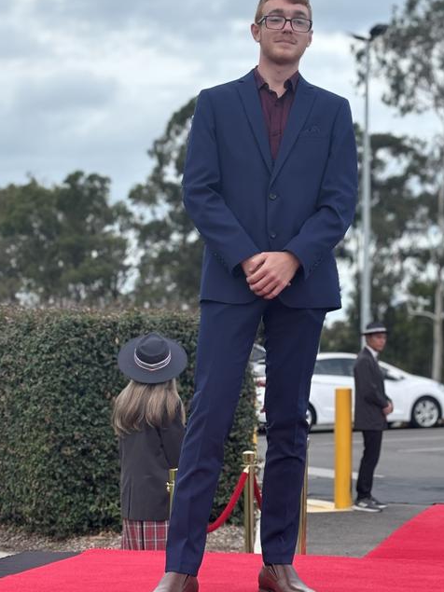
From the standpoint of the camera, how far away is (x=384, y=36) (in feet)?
145

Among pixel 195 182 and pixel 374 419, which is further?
pixel 374 419

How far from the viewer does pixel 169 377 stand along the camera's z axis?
6.83m

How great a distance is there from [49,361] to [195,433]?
15.0 feet

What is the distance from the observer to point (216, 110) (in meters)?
4.19

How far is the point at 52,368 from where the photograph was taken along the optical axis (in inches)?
335

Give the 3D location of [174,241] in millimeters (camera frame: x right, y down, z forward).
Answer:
(-2013, -2313, 51698)

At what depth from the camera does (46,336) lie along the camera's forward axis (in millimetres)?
8594

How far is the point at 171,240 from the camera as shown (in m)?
51.9

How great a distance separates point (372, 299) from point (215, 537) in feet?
141

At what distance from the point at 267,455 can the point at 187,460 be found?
0.32 metres

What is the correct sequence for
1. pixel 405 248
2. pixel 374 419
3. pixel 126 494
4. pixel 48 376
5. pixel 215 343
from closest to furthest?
pixel 215 343 < pixel 126 494 < pixel 48 376 < pixel 374 419 < pixel 405 248

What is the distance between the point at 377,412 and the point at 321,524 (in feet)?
5.78

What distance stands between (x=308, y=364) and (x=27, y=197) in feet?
184

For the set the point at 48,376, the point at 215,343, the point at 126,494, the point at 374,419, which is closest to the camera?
the point at 215,343

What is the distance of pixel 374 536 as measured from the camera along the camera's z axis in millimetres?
9669

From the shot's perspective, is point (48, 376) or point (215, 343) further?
point (48, 376)

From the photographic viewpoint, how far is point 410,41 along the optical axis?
143 feet

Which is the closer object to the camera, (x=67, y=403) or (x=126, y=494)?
(x=126, y=494)

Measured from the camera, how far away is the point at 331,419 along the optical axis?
71.7 ft

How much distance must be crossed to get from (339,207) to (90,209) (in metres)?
54.5

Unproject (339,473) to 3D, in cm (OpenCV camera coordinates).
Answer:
(110, 167, 1134)

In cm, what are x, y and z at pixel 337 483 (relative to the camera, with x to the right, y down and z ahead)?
(109, 177, 1137)
